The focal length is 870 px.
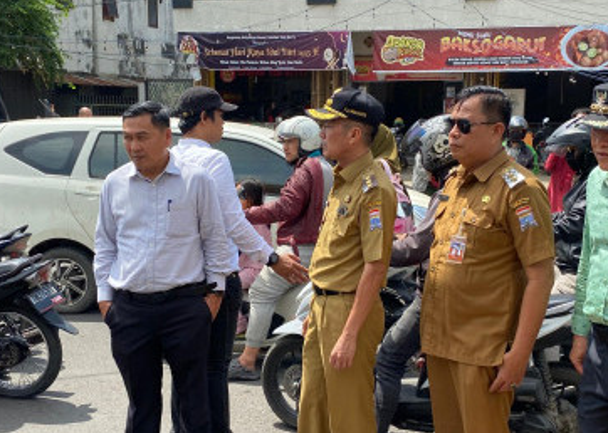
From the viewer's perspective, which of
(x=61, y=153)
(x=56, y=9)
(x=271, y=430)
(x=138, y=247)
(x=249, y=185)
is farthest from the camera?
(x=56, y=9)

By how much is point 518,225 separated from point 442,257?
0.34 meters

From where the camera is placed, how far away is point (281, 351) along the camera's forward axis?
492 centimetres

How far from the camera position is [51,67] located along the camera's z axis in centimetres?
1999

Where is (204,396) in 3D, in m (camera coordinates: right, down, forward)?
(-0.47, 0.85, 4.06)

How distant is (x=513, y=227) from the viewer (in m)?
3.14

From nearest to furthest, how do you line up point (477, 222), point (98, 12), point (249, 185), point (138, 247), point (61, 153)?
point (477, 222) < point (138, 247) < point (249, 185) < point (61, 153) < point (98, 12)

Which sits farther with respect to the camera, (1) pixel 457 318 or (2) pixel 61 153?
(2) pixel 61 153

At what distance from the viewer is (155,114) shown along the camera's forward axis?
12.7 feet

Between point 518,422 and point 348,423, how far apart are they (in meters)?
1.08

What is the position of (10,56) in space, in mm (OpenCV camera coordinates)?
(-6461, -3531, 19082)

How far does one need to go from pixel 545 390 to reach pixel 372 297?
1.31 metres

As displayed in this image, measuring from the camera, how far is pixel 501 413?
128 inches

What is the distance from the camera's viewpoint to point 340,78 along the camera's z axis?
68.2 ft

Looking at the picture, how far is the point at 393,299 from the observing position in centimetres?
477

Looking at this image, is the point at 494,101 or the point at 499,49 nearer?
the point at 494,101

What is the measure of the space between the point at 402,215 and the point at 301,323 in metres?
1.22

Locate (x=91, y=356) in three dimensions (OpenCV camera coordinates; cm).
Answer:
(-158, 104, 639)

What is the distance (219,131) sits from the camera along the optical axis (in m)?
4.48

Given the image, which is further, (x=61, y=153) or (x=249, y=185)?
(x=61, y=153)

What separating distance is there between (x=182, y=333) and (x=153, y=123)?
3.13ft

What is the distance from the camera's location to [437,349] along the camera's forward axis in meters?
3.31

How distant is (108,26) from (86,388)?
23.6 metres
